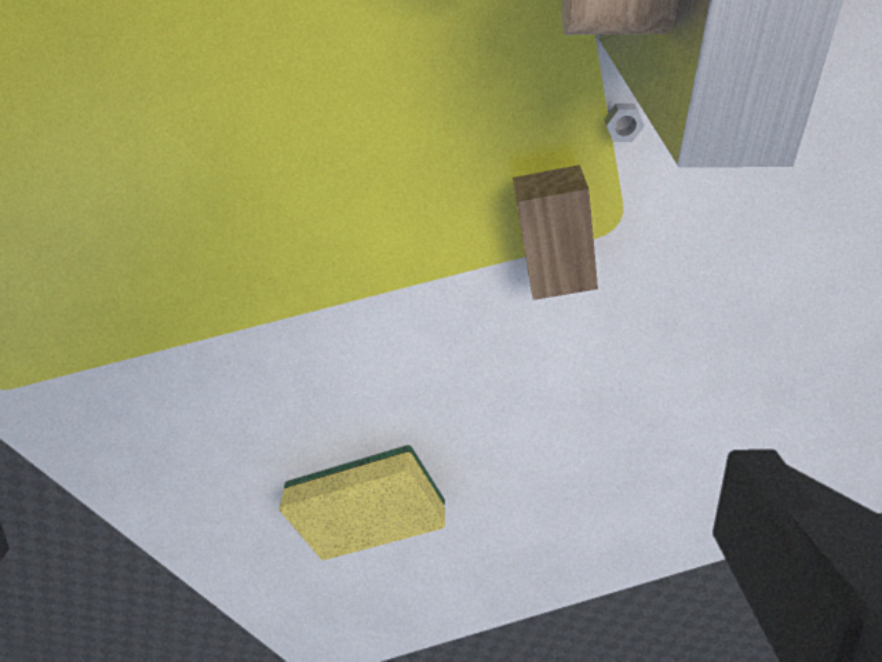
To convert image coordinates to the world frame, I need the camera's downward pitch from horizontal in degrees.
53 deg.

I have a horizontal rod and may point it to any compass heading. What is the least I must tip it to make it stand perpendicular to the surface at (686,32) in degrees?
0 deg.

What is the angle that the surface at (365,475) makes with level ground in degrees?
89 deg.

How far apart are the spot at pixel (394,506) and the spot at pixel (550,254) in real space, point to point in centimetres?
22.0 cm.

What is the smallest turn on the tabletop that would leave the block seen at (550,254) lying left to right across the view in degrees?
78 deg.

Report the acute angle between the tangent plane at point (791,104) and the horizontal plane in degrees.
0 deg.

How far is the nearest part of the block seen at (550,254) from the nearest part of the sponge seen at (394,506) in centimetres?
15.7 cm.

